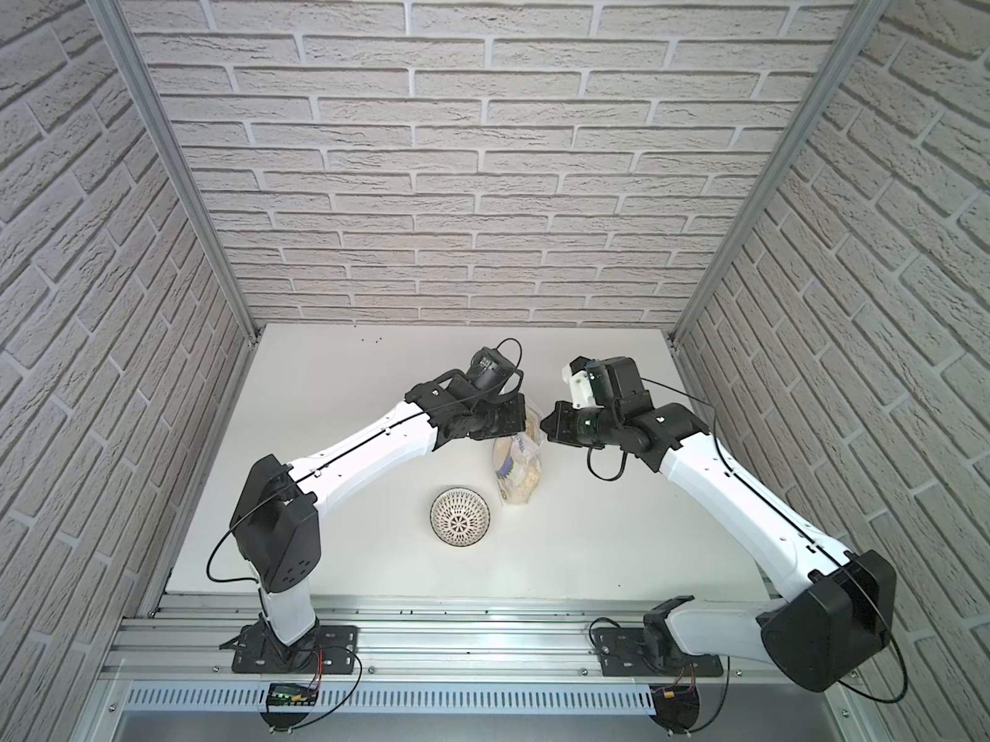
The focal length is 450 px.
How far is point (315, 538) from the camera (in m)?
0.469
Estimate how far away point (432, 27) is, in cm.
72.9
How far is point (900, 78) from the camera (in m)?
0.663
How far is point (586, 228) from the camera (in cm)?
102.1
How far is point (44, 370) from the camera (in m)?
0.609
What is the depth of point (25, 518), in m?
0.588
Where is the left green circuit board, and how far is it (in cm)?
(278, 694), 73.3 cm
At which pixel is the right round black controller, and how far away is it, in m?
(677, 706), 0.702 m
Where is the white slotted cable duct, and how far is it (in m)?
(247, 699), 0.710 m
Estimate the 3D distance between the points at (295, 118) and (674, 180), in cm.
76.7
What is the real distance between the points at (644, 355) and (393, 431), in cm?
90.6
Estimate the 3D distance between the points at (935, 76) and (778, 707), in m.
0.952
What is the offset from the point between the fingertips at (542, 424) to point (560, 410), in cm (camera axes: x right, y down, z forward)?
0.6, -3.4, -10.6
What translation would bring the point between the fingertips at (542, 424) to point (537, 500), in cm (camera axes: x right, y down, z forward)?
1.3, 16.7, 10.6
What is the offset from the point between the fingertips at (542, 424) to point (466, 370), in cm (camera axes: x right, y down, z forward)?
-14.5, -9.5, -15.9
